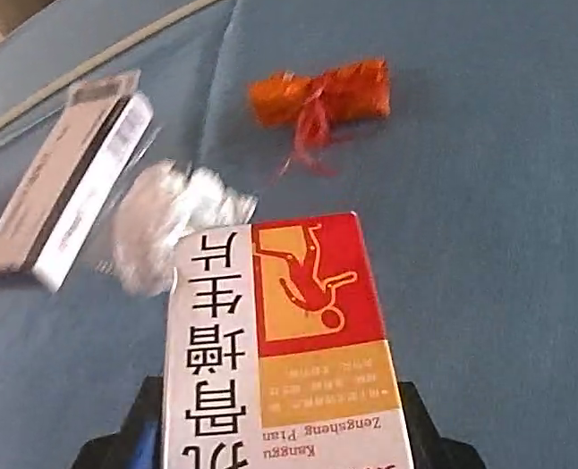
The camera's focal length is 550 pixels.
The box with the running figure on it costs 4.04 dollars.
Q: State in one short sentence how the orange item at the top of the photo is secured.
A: The orange item is tied around its middle with a reddish string.
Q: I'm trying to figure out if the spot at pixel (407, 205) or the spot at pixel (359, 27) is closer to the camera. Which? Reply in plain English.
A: That would be the spot at pixel (407, 205).
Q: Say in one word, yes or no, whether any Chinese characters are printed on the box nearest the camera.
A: Yes
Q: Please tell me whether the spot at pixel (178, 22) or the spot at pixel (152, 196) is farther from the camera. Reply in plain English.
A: The spot at pixel (178, 22), I'd say.
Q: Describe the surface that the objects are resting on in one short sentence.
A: The objects are resting on a plain blue surface.
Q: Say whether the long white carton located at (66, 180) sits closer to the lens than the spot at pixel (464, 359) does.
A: No.
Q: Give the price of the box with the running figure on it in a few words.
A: 4.04 dollars
